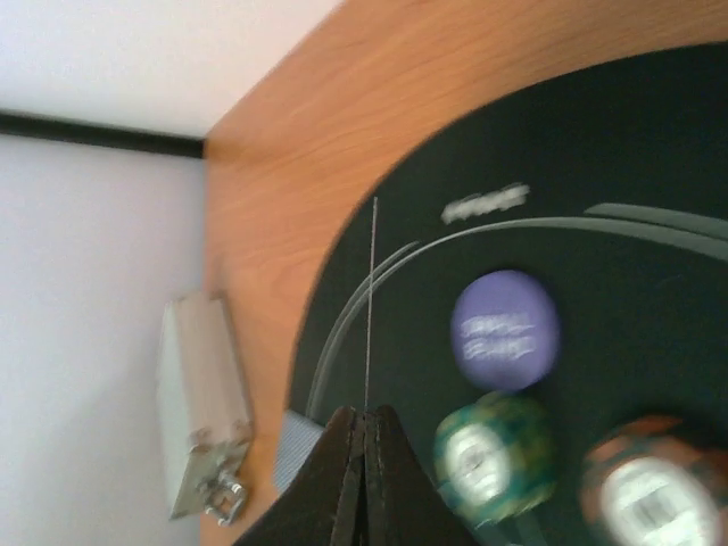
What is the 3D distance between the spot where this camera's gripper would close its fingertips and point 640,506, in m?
0.088

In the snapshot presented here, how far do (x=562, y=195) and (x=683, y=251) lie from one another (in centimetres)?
4.3

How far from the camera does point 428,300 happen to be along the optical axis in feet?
0.721

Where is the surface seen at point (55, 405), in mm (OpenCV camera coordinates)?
(-441, 190, 628)

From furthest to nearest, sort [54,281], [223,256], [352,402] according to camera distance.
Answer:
1. [54,281]
2. [223,256]
3. [352,402]

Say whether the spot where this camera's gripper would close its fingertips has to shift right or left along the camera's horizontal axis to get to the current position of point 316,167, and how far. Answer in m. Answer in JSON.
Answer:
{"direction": "left", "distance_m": 0.037}

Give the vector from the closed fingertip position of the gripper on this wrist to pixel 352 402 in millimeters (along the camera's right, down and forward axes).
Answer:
(-9, 49, 189)

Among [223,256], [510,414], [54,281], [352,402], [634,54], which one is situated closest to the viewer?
[634,54]

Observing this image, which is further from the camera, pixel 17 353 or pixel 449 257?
pixel 17 353

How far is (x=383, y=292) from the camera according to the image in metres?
0.254

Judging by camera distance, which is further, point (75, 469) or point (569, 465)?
point (75, 469)

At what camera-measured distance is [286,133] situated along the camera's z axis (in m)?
0.387

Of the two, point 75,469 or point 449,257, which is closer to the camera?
point 449,257

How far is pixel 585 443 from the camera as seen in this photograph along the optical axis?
148mm

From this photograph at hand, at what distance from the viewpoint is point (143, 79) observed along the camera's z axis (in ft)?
1.479

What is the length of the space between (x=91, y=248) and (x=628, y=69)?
2.283 ft

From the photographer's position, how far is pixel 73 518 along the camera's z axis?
0.646 m

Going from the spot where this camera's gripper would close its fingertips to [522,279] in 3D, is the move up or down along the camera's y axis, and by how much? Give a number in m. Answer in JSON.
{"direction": "up", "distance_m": 0.031}

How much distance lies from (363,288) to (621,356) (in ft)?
0.518

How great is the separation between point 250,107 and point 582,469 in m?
0.452

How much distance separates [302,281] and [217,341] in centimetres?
21.2

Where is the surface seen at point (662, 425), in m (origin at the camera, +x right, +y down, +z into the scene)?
(0.083, 0.043, 0.123)

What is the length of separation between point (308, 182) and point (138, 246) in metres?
0.443

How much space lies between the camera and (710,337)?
118 mm

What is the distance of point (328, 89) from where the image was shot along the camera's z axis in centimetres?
31.7

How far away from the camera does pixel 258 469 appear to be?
0.450 m

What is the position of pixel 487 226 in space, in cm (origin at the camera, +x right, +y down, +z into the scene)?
(5.1, -1.9, 18.6)
